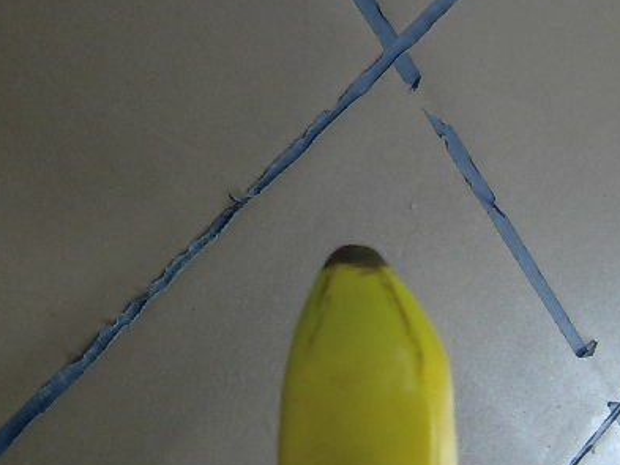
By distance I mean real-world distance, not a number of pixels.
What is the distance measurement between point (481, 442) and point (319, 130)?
0.920 feet

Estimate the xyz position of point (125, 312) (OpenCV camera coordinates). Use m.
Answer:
(-0.085, 0.037, 0.345)

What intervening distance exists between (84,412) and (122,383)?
0.068ft

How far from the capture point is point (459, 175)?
42.1 centimetres

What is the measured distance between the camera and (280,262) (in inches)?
14.91

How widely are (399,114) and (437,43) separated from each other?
42 millimetres

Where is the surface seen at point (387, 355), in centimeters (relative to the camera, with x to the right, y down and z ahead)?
(1.4, 2.2, 13.4)

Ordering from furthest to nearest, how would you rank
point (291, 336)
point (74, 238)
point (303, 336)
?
point (291, 336), point (74, 238), point (303, 336)

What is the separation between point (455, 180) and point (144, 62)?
7.70 inches

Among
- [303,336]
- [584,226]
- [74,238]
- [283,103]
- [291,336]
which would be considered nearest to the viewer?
[303,336]

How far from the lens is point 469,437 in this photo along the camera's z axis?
51.2cm

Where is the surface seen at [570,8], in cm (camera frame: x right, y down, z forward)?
(15.2, -13.1, 41.8)

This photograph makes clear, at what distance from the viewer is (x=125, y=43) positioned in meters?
0.300

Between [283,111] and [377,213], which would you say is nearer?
[283,111]

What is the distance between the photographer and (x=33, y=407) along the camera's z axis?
0.339m

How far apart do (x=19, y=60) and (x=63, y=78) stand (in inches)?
0.69

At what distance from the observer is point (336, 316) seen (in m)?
0.138

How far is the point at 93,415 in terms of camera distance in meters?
0.356

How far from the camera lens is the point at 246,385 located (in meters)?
0.397

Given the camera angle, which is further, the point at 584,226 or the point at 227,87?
the point at 584,226

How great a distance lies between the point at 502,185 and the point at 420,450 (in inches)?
13.03

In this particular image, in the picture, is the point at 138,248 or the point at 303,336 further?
the point at 138,248

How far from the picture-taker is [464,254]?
0.446m
